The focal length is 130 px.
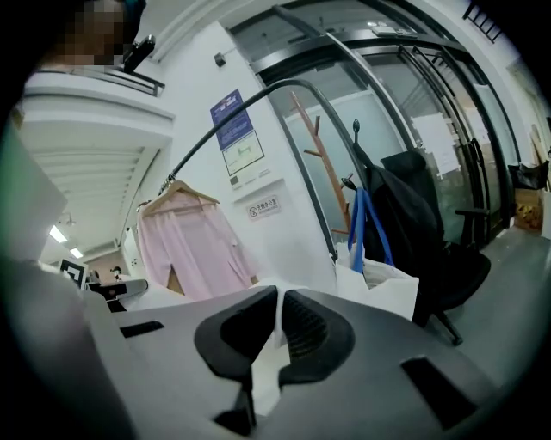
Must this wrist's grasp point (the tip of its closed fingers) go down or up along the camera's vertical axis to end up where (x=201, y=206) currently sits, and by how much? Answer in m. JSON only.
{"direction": "up", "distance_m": 0.135}

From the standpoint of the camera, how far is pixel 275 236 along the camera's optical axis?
88.5cm

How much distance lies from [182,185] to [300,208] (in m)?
0.670

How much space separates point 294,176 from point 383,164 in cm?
59.9

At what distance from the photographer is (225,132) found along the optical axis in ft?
2.676

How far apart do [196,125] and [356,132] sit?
1.310m

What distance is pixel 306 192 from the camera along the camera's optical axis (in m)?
0.756

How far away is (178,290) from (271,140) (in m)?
0.916

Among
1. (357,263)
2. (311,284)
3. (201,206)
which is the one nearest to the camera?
(357,263)

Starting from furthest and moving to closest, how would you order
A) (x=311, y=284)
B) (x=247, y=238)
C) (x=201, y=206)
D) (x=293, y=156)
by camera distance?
(x=247, y=238), (x=311, y=284), (x=293, y=156), (x=201, y=206)

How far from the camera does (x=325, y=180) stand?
102.6 cm

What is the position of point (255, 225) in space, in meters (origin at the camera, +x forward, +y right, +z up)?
(0.923, -0.169, -0.030)

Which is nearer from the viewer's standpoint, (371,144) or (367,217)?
(367,217)

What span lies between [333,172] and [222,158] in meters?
0.778

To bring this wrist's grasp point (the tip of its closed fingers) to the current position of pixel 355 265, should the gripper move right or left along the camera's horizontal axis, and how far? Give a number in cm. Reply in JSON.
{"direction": "right", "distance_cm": 18.8}

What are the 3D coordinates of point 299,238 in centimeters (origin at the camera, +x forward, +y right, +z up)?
(82.8, 13.2, -11.0)

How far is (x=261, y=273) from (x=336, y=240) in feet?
2.261

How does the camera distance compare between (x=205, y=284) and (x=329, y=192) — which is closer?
(x=205, y=284)

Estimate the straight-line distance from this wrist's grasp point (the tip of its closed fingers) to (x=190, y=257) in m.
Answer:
0.545

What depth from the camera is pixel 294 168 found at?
2.406 feet

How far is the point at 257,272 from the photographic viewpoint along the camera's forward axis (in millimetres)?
861

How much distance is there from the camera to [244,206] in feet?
3.002

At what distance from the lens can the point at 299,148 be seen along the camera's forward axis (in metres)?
1.037

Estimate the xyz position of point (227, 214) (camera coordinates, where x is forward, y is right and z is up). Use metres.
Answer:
(0.971, -0.397, 0.055)

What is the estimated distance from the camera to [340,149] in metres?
0.934

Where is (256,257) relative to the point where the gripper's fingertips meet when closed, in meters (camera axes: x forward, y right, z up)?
(0.857, -0.159, -0.222)

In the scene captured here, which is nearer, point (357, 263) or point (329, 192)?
point (357, 263)
